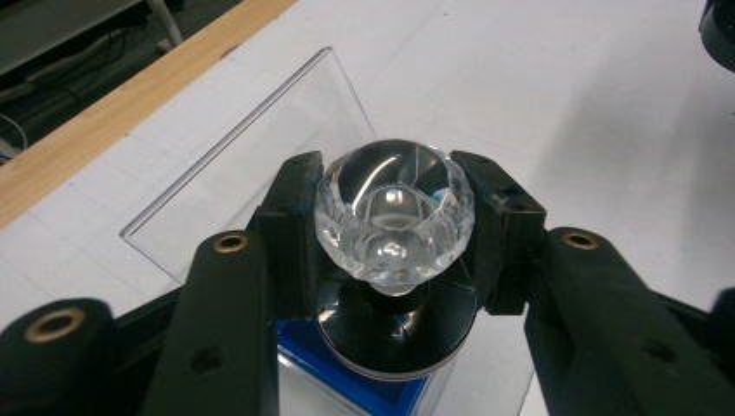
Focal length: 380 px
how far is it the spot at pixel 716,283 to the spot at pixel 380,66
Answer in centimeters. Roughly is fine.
28
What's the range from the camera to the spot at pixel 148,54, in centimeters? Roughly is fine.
163
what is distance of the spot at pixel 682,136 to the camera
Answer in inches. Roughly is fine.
10
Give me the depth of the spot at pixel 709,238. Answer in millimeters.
219
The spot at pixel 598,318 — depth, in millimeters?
59
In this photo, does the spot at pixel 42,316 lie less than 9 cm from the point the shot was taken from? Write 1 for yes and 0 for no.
1
